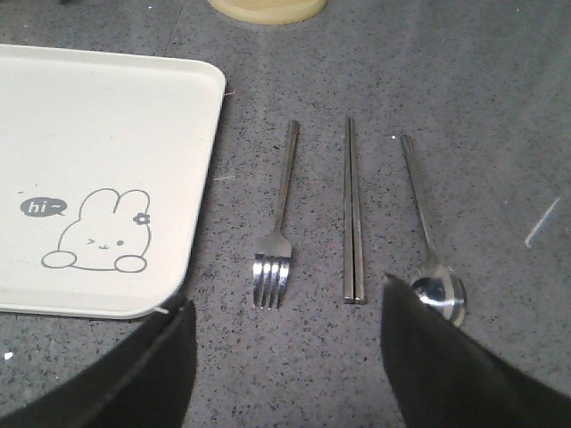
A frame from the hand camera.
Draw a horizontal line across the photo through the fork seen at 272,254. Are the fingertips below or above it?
below
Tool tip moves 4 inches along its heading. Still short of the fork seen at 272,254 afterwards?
yes
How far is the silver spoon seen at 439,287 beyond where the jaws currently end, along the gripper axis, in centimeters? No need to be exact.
about 16 centimeters
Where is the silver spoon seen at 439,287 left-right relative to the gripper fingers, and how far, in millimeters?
101 millimeters right
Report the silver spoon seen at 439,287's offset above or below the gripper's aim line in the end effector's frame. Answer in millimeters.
86 millimeters down
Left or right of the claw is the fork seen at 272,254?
left
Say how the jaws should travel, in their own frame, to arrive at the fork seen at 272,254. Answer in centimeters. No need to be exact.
1 centimeter left, 7 centimeters down and 17 centimeters forward
